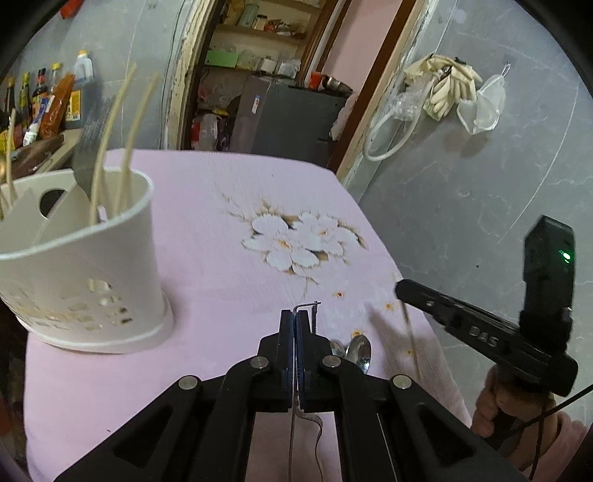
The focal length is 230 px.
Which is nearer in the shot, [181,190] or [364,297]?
[364,297]

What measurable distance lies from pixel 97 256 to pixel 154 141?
73.3cm

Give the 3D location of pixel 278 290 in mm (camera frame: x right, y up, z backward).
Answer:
(-15, -33, -233)

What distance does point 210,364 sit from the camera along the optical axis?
0.162 meters

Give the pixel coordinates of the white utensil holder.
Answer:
(82, 260)

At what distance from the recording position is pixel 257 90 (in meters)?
0.937

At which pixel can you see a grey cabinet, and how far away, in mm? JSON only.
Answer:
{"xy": [285, 115], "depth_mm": 969}

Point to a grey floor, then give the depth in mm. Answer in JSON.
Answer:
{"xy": [463, 204], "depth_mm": 554}

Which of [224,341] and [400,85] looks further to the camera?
[400,85]

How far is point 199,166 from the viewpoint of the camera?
0.341 metres

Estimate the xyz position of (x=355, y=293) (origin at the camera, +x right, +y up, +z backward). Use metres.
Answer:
(0.074, -0.041, -0.261)

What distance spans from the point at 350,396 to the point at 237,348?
5.47 inches

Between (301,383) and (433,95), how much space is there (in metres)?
0.844

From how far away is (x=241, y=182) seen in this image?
35.0cm

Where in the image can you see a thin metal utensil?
(314, 322)

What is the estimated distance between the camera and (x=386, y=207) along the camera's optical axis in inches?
34.54

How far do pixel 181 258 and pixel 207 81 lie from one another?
186.7 cm

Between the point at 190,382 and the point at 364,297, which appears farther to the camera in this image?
the point at 364,297

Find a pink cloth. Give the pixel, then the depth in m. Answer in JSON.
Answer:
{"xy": [208, 267], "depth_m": 0.226}

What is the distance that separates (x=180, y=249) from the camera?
0.227 m

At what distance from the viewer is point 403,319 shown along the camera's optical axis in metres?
0.255

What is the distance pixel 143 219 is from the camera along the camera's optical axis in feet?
0.295
